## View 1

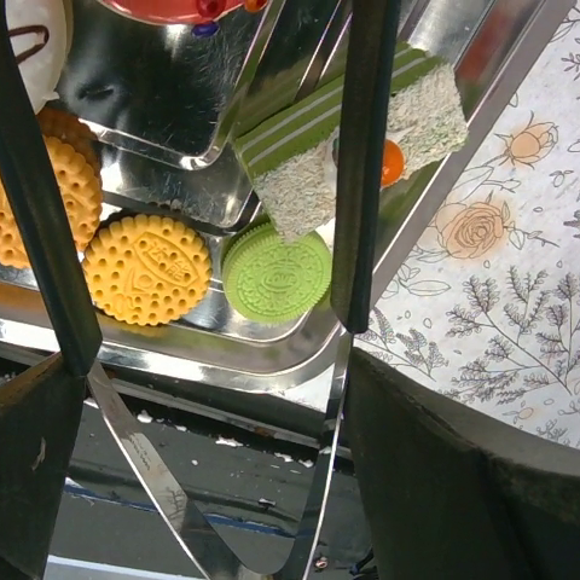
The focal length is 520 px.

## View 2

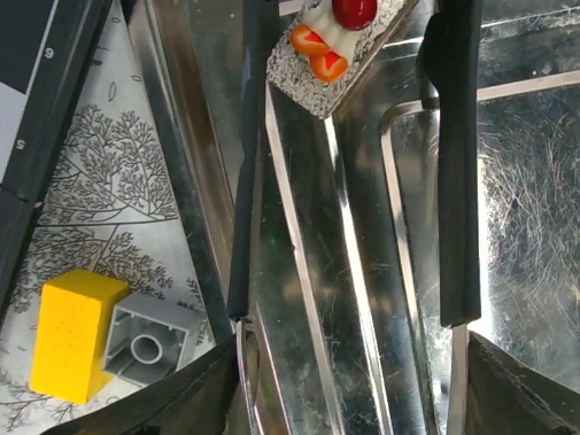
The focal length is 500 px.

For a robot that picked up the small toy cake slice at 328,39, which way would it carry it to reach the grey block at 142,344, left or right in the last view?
left
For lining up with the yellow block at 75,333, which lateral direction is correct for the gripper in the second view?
left
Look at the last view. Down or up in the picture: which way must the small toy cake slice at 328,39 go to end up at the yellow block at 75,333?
down
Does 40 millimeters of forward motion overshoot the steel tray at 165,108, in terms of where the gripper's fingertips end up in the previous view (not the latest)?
no
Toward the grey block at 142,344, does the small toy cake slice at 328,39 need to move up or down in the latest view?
down
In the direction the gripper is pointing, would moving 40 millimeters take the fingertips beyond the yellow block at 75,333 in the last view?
yes
